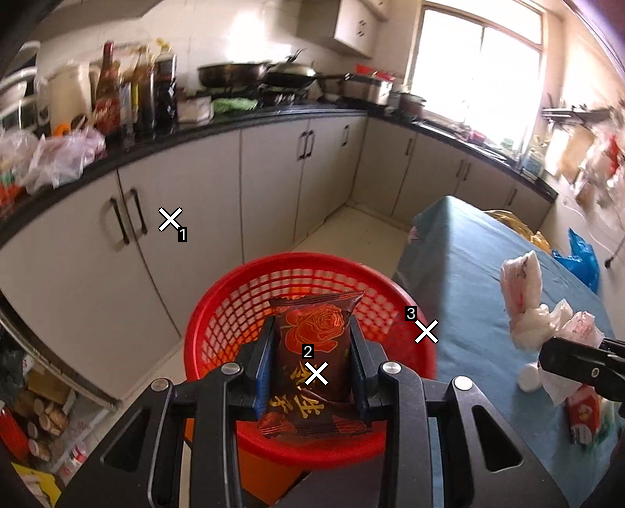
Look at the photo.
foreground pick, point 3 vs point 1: point 3
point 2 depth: 88 mm
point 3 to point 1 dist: 633 mm
